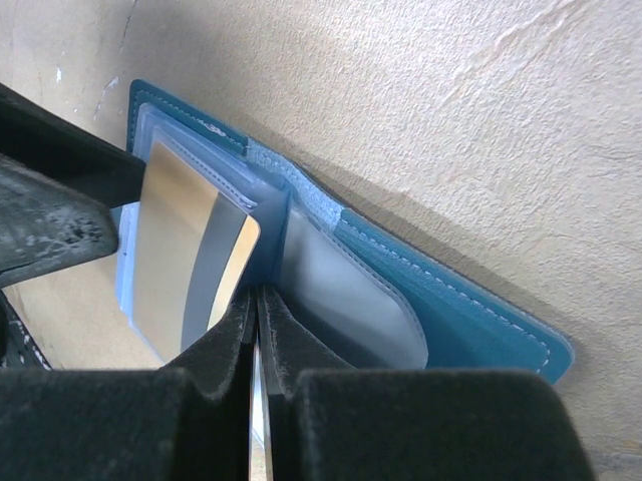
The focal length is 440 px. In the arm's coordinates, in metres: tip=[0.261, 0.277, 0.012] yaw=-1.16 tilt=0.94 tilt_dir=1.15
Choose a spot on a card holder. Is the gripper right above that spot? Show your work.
Card holder: pixel (346, 270)
Spot straight below the gripper: (268, 288)
Offset right in the picture ≈ 0.035 m
Offset up in the picture ≈ 0.015 m
Picture right, in the arm's axes = (cos(yaw), sin(yaw)) = (cos(-1.16), sin(-1.16)) = (0.399, -0.917)
Picture up, in the arm's axes = (-sin(yaw), cos(yaw)) = (0.917, 0.399)
Move = offset right × picture right + offset up × picture up = 0.035 × (0.399, -0.917) + 0.015 × (0.917, 0.399) = (0.028, -0.026) m
Target = tip + move = (0.261, 0.277) + (0.028, -0.026) = (0.289, 0.251) m
Distance to move = √(0.028² + (-0.026)²) = 0.038 m
Lined up (within 0.02 m)? 0.038 ≥ 0.02, so no
